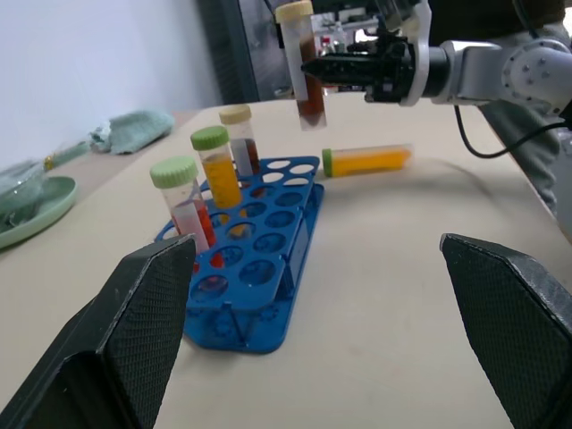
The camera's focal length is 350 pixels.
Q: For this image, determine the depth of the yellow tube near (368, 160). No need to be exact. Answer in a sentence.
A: I'd say 18 inches.
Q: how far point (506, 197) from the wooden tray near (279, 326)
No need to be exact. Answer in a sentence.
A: There isn't a wooden tray in this view.
